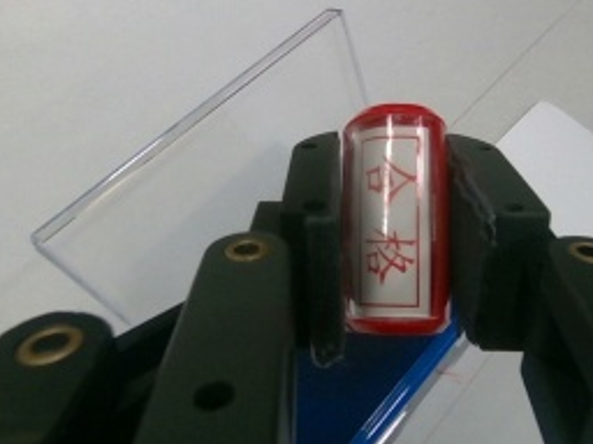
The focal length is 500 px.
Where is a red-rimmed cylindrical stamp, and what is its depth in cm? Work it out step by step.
Location: (394, 181)
Opposite edges: (396, 105), (396, 334)
Span in pixels = 334 - 105 = 229 px
Actual span ~ 4.7 cm
Depth = focal length * actual span / span in pixels = 500 * 4.7 / 229 = 10.3 cm
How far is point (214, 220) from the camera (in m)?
0.253
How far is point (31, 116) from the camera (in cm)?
27.8
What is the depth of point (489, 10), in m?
0.329
